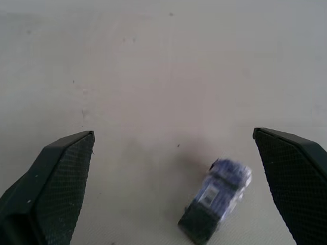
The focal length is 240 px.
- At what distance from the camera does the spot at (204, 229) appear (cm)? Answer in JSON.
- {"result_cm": 10.8}
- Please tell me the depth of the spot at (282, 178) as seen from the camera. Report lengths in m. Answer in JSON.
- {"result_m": 0.082}
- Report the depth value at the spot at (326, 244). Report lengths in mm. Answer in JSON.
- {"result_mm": 62}
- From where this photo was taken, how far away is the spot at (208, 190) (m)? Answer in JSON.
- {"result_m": 0.115}
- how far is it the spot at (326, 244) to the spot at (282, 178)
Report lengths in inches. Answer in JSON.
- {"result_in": 0.9}
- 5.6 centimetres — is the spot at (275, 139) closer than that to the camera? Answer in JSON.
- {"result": false}
